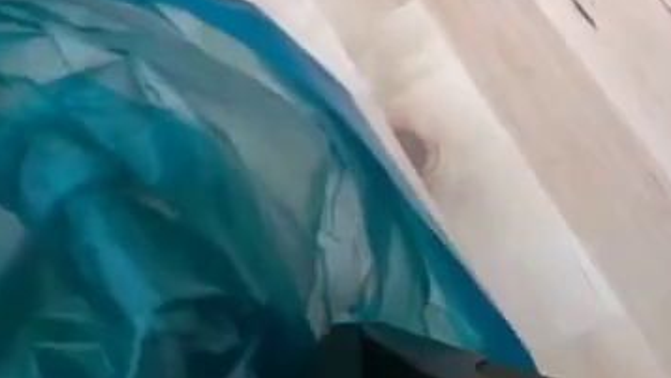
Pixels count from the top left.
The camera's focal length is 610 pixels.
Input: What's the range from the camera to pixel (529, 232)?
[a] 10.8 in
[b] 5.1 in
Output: a
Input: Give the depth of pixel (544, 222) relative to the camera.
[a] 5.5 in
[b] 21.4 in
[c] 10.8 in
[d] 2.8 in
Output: c
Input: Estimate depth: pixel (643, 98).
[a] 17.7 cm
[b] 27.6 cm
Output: b
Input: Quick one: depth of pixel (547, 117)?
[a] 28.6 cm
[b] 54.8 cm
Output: a
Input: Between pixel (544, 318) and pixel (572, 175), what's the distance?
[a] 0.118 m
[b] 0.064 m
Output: b
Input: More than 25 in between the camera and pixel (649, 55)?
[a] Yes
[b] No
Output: b
